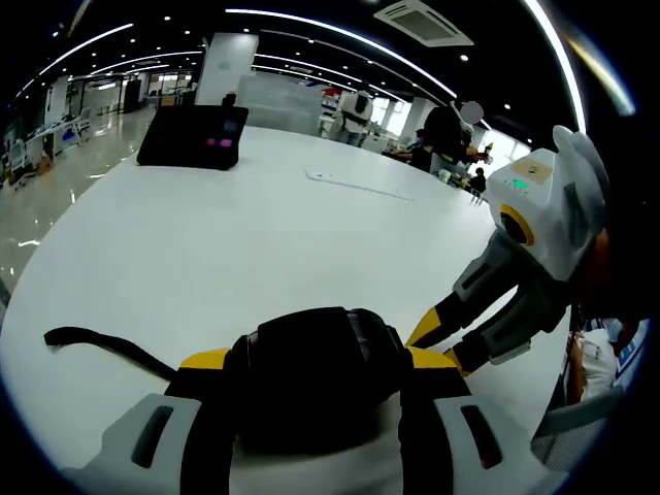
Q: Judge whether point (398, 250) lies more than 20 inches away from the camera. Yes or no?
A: No.
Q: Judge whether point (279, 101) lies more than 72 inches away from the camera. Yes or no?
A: No.
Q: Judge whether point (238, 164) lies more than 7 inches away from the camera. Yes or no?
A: Yes.
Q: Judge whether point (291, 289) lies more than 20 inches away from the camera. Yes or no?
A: No.
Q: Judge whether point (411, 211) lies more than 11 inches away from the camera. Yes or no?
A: Yes.
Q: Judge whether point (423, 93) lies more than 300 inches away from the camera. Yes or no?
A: No.
